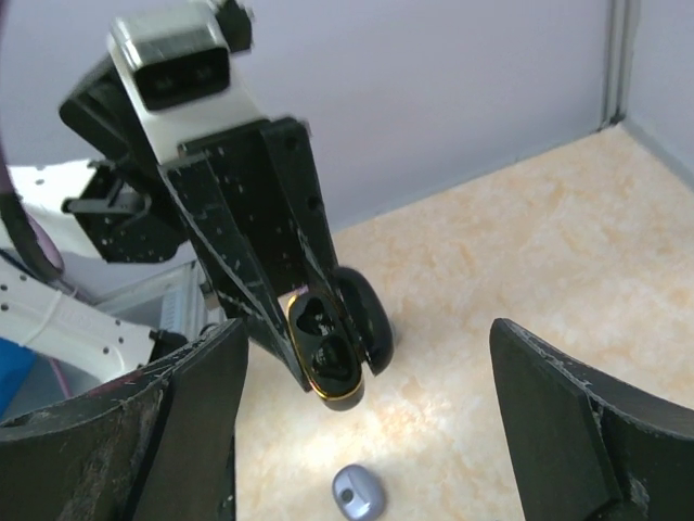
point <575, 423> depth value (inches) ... 3
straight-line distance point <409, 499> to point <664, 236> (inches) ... 18
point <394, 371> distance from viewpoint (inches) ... 24
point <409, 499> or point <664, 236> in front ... point <409, 499>
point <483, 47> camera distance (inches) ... 27
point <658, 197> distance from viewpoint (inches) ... 25
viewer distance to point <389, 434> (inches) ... 22
